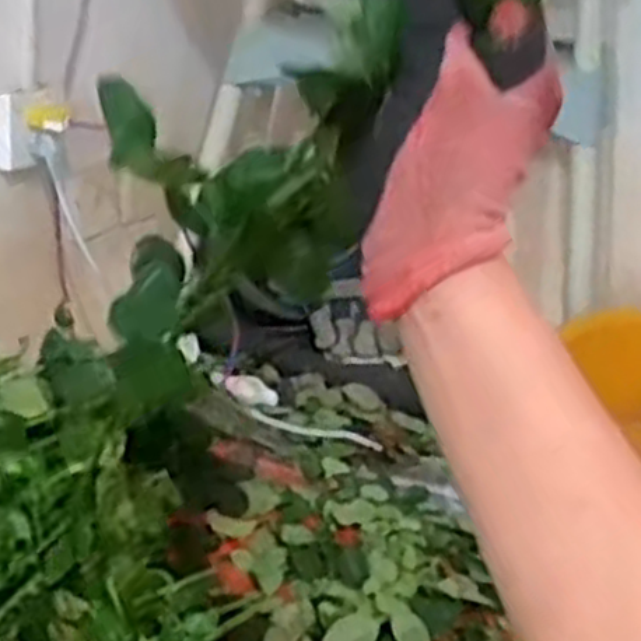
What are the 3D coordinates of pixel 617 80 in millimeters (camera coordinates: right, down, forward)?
(406, -327, 1404)

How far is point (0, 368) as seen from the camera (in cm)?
103.0

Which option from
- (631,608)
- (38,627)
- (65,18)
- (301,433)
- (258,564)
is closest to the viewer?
(631,608)

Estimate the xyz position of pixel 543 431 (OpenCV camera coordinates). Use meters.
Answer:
(0.079, 0.039, 0.377)

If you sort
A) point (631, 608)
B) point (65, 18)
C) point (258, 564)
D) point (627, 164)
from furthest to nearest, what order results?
point (627, 164) > point (65, 18) > point (258, 564) > point (631, 608)

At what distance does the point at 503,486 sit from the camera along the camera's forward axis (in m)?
0.381

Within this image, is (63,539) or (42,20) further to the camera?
(42,20)

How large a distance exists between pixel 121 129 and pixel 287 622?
596mm

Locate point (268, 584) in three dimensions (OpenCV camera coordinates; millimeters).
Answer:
(-50, 252, 1040)

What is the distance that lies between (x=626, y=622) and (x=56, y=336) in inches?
32.24

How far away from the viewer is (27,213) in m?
1.232

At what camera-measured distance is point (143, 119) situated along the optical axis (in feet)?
1.701

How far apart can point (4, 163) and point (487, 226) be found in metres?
0.904

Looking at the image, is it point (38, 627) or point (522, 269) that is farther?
point (522, 269)

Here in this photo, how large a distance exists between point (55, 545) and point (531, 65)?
23.21 inches

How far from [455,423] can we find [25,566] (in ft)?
1.732

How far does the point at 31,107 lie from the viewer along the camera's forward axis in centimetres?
117.4

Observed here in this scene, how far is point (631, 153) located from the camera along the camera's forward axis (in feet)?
4.770

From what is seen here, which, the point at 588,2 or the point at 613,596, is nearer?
the point at 613,596

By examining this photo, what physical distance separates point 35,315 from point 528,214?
2.270ft

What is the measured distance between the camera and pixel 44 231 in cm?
125.8

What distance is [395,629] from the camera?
3.223 feet

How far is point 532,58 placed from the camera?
389 mm
